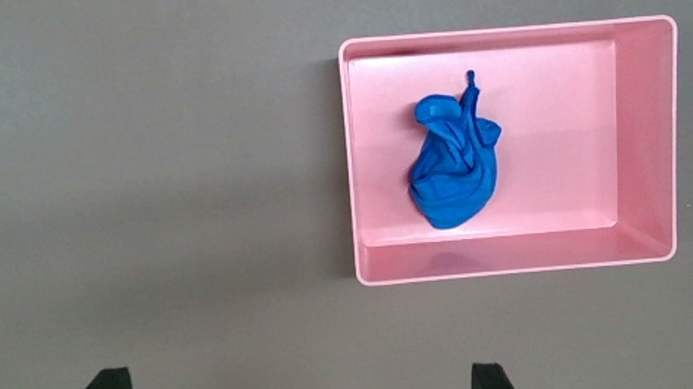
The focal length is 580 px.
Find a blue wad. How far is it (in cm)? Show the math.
Location: (457, 167)
Edges: (421, 147), (495, 154)
Size in the image = √((495 - 421)² + (154 - 147)²) = 74 px
Physical size ≈ 8.0 cm
Depth = focal length · physical size / size in the image = 580 · 8.0 / 74 = 62.7 cm
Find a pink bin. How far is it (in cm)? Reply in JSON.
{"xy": [508, 263], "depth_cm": 59.9}
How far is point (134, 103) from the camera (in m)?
0.641
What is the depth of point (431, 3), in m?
0.629
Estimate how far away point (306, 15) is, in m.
0.629
